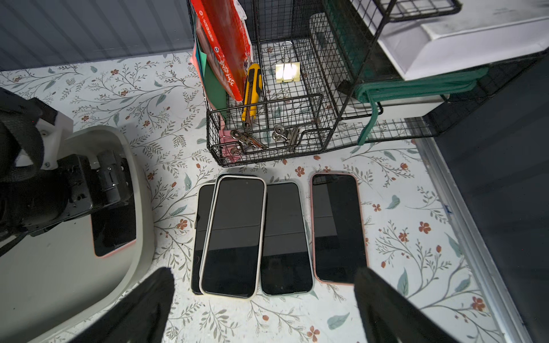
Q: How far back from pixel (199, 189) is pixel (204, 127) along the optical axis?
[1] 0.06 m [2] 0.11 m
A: [1]
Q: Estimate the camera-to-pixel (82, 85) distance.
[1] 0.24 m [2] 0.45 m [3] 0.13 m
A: [2]
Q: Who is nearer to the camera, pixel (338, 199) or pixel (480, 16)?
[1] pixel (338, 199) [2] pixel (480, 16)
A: [2]
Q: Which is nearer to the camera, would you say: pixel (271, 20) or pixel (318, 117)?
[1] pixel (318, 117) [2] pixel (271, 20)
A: [1]
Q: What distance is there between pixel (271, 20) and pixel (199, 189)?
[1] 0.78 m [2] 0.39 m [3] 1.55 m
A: [2]
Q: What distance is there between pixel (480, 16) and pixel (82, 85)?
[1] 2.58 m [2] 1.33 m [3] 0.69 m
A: [3]
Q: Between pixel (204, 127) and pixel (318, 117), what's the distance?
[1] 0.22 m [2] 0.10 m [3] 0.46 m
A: [1]
